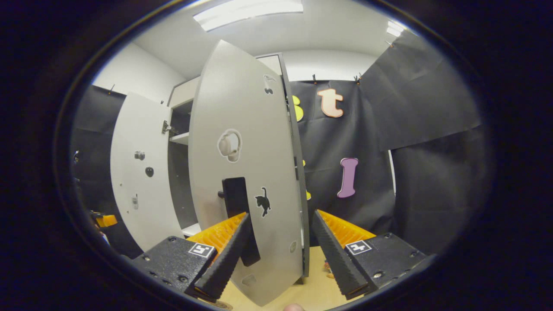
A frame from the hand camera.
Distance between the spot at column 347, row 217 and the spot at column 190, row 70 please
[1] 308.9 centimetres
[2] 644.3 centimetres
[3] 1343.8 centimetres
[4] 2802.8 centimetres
[1]
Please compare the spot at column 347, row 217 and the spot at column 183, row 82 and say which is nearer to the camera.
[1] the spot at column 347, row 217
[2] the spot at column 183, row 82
[2]
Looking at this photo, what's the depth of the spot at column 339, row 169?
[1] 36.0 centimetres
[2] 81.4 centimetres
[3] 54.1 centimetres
[2]
